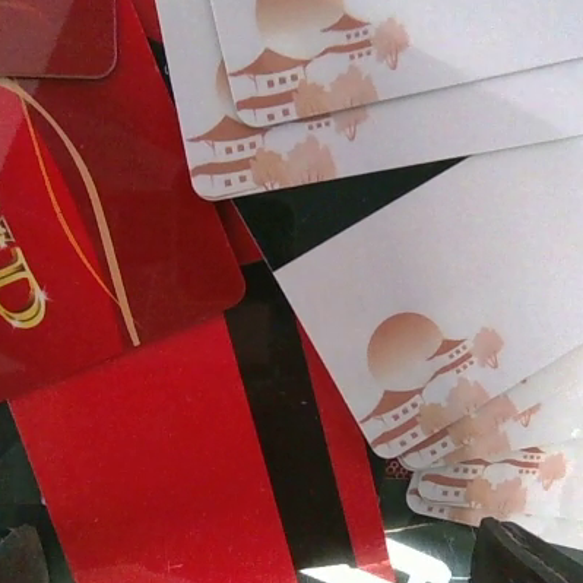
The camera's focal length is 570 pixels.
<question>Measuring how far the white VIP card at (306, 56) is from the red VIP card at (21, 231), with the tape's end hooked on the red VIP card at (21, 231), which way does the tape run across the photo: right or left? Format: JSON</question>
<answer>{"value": "right"}</answer>
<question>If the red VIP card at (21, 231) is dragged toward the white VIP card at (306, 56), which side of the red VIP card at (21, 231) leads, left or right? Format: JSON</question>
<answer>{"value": "right"}</answer>
